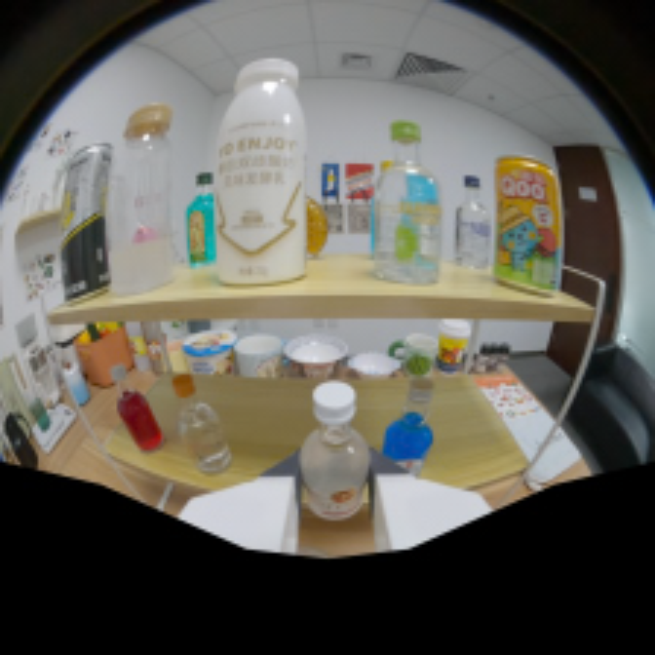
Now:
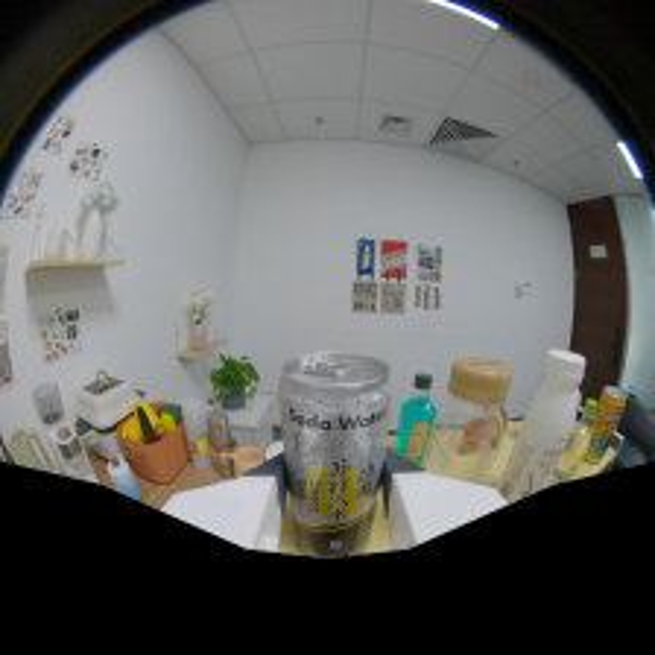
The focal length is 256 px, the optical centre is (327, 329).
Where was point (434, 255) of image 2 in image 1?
hidden
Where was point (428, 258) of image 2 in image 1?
hidden
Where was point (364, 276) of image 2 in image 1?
[328, 198]
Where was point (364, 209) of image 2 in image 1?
[327, 136]
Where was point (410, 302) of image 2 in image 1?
hidden
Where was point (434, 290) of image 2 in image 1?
hidden
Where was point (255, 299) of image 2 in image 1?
hidden
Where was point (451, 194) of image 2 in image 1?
[420, 121]
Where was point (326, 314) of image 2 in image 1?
hidden
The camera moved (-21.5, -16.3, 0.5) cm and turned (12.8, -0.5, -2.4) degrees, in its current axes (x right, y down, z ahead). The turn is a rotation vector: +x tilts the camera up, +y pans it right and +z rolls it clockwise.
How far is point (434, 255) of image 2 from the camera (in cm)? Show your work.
Match in image 1: hidden, so can't triangulate
Depth by eye ≈ 184.7 cm
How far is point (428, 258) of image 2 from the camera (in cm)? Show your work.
Match in image 1: hidden, so can't triangulate
Depth by eye ≈ 185.3 cm
